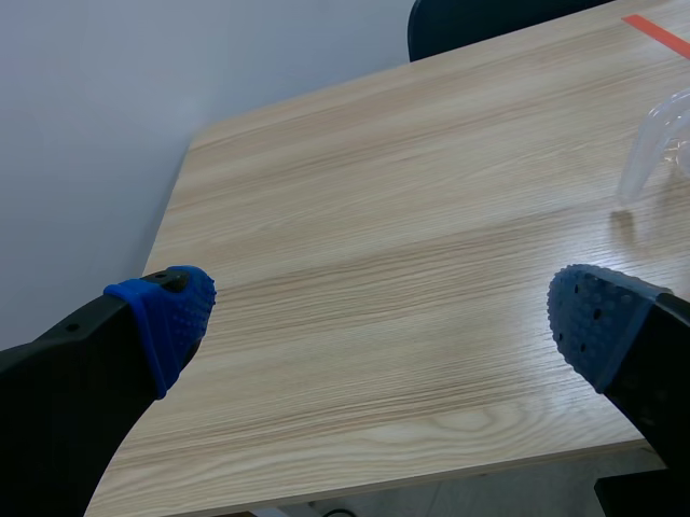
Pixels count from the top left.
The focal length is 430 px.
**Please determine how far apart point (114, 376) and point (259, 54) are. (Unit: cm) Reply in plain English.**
Straight line: 79.8 centimeters.

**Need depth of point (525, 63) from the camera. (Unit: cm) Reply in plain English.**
Its depth is about 56.5 centimeters.

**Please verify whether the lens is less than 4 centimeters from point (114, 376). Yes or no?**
no

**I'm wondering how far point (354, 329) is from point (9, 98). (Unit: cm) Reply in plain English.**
Just about 48.3 centimeters.

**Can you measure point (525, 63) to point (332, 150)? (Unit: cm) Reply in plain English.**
I'd say 28.8 centimeters.

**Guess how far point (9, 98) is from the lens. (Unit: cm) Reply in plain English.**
It's roughly 48.3 centimeters from the lens.

